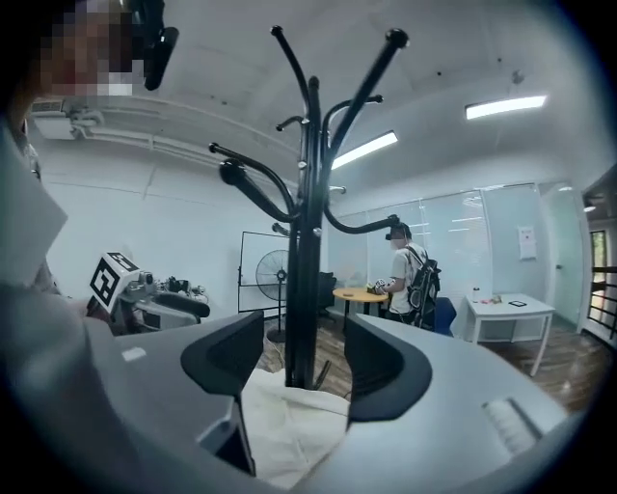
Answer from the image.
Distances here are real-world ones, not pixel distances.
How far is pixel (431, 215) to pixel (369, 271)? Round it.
1.6 m
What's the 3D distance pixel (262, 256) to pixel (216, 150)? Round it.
2.4 m
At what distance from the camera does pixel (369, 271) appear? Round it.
2.8 m
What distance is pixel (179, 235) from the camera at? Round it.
1.9 m
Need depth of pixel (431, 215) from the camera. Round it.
2.0 m
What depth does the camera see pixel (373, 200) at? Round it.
2.9 m
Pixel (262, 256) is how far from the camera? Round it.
2.5 m
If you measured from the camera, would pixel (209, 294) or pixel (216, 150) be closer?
pixel (216, 150)
